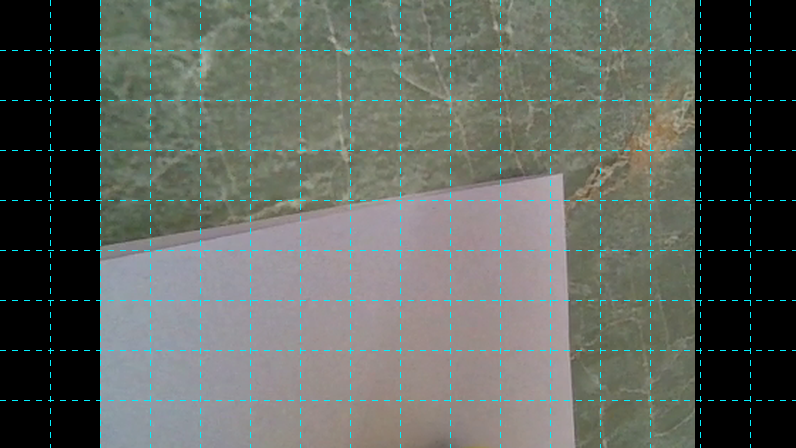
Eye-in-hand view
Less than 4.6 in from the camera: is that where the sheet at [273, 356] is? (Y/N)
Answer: Y.
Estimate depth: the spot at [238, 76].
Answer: 2.8 in.
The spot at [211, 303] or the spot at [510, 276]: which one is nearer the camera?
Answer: The spot at [211, 303].
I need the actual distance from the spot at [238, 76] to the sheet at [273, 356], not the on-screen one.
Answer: 1.4 in.
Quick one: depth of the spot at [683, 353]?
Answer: 4.6 in.
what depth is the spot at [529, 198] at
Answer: 3.6 in.
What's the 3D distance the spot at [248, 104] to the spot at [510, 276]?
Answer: 1.9 in.
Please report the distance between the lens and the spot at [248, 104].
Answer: 2.8 in.
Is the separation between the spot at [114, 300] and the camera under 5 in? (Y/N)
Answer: Y.
